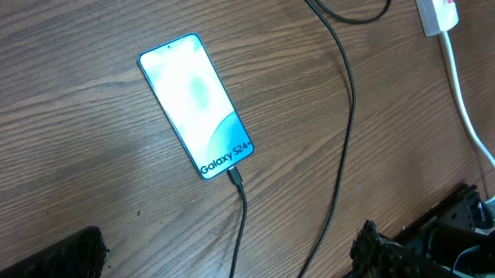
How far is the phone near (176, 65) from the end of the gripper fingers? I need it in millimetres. 243 mm from the fingertips.
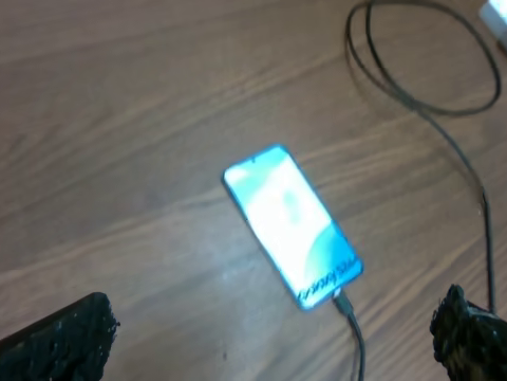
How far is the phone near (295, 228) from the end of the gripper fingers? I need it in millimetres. 243 mm from the fingertips.
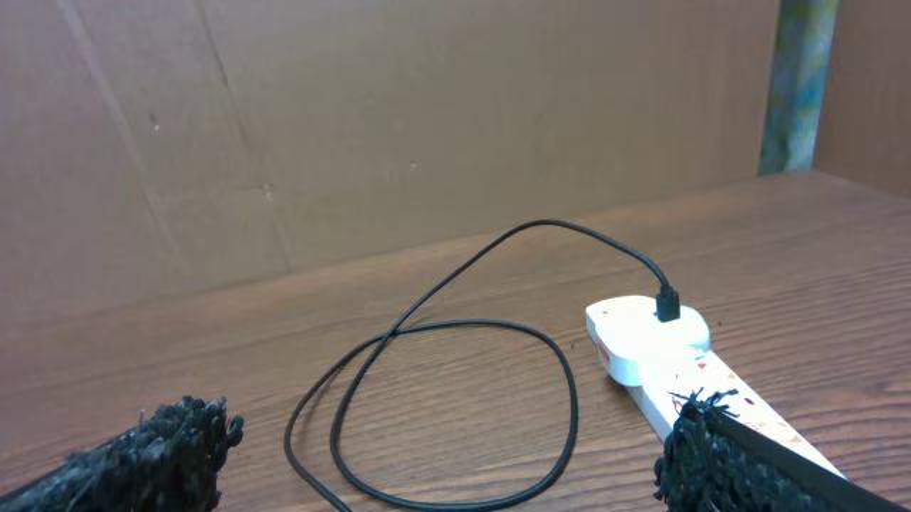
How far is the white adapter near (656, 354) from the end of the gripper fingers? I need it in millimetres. 241 mm from the fingertips.
